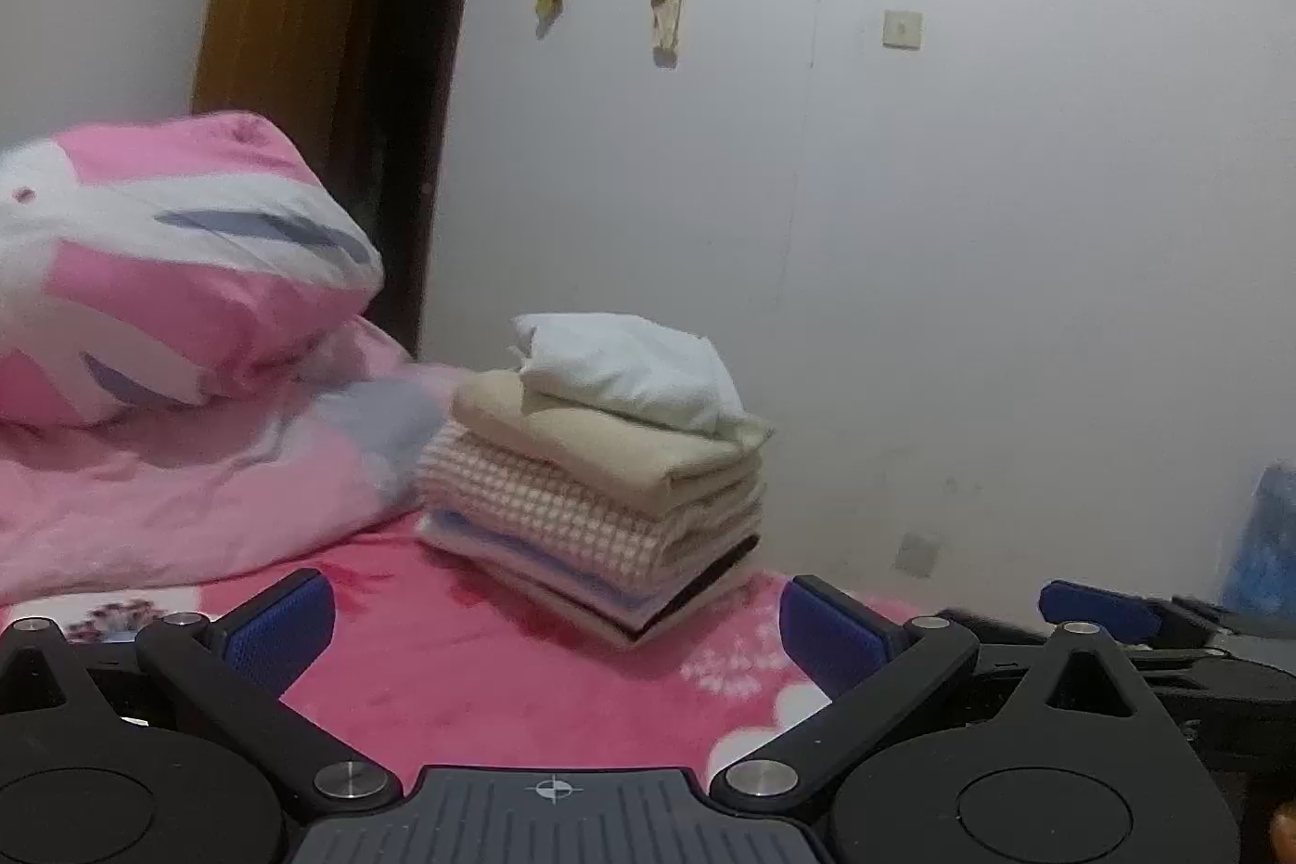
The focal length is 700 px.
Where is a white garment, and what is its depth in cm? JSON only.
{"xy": [638, 368], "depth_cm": 59.7}
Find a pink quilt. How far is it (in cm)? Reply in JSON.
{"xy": [438, 665], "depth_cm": 54.3}
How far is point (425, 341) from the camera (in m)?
2.290
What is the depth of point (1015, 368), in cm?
110.7
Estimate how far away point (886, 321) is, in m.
1.273
